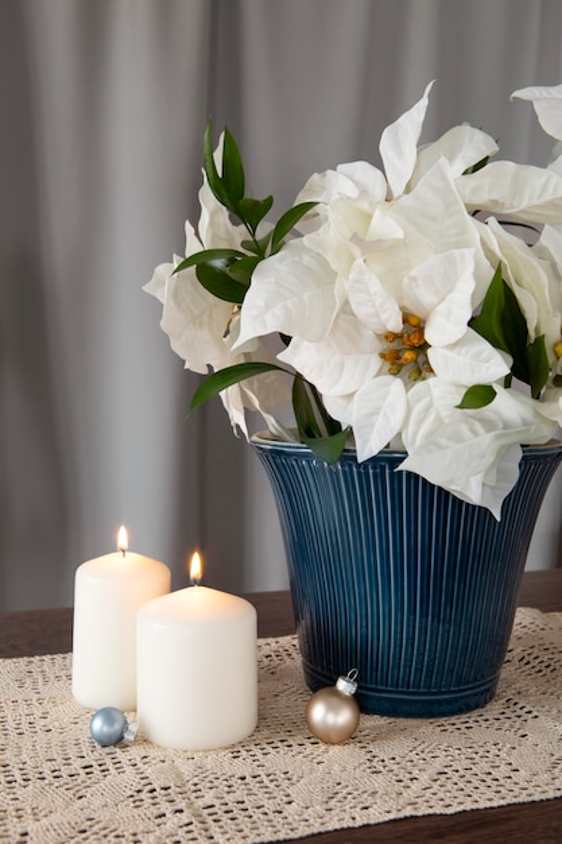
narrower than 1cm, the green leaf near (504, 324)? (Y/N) N
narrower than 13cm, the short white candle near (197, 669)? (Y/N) Y
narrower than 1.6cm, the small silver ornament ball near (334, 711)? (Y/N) N
